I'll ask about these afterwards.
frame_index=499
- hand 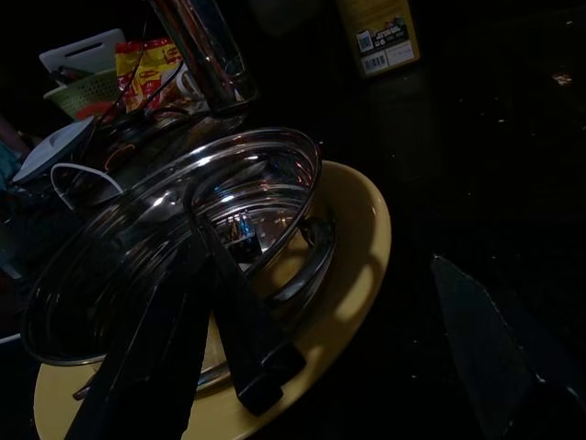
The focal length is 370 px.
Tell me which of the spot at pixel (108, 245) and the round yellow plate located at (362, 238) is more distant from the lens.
spot at pixel (108, 245)
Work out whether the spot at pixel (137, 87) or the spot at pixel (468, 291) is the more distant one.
spot at pixel (137, 87)
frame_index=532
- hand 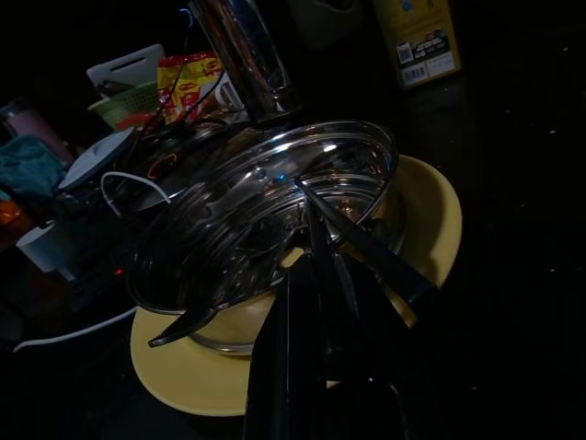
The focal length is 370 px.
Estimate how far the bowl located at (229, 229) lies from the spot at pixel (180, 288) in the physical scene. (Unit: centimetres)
5
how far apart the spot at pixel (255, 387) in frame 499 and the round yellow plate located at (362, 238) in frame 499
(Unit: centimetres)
12
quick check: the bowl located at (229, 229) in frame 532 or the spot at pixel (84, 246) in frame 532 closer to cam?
bowl located at (229, 229) in frame 532
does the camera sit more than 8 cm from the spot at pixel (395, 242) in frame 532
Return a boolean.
true
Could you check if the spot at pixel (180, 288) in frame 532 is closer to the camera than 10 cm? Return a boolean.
false
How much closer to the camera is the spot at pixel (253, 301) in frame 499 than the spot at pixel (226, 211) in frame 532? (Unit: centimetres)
16
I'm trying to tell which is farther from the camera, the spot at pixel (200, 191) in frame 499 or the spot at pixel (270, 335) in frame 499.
spot at pixel (200, 191) in frame 499
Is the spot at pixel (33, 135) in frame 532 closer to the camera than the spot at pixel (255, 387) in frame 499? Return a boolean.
false
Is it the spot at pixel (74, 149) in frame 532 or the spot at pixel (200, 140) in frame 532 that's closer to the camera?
spot at pixel (200, 140) in frame 532
